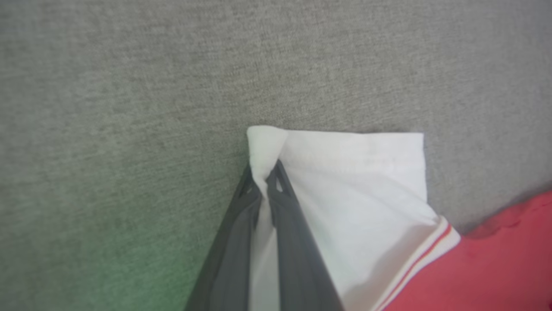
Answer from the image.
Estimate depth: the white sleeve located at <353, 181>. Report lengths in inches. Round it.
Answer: Roughly 4 in.
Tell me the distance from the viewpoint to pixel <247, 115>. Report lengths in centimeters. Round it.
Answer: It's 9 cm away.
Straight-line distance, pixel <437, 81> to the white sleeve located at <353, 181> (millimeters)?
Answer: roughly 71 mm
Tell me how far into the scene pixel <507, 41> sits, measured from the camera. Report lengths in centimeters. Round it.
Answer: 12 cm.
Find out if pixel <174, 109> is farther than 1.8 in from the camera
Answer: Yes
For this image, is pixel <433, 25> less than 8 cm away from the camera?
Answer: No
